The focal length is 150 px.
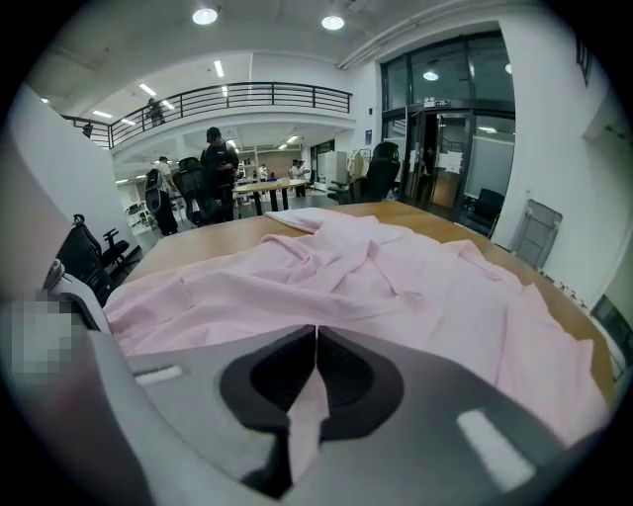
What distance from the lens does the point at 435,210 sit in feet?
9.867

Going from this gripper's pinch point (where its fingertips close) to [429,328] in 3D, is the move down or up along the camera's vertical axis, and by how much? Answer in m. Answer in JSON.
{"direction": "down", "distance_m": 0.025}

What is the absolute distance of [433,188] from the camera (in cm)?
287.7

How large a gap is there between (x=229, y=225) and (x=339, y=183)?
1920 millimetres

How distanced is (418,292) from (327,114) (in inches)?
214.22

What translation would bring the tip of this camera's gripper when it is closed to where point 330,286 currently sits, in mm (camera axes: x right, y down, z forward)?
(23, -12, 72)

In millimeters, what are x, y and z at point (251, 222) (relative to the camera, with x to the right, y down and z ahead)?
(-201, -91, 427)

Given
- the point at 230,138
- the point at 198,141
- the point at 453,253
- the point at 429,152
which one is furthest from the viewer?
the point at 230,138

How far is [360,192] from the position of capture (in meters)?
1.341

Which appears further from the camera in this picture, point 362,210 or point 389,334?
point 362,210

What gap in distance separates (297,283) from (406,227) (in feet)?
1.052

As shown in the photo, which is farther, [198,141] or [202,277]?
[198,141]

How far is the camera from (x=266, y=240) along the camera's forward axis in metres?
0.277

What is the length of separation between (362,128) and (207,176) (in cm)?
471.7

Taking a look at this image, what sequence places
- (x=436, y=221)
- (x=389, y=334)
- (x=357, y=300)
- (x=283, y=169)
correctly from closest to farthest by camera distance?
(x=389, y=334) → (x=357, y=300) → (x=436, y=221) → (x=283, y=169)

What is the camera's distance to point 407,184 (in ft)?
11.447

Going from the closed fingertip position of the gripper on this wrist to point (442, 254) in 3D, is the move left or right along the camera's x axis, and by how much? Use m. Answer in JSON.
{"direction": "right", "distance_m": 0.259}

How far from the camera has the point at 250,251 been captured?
259 millimetres

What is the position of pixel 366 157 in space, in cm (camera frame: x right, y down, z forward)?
(153.8, -302.4, 412.8)

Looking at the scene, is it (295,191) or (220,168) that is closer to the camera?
(220,168)

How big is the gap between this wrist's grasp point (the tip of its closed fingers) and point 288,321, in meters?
0.051

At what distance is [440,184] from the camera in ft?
8.798

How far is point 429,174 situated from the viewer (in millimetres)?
2845

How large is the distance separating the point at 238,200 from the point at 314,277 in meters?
5.038

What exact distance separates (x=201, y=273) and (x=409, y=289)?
316mm

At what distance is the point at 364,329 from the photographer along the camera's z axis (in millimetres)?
132

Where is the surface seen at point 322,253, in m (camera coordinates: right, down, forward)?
(0.008, 0.001, 0.240)
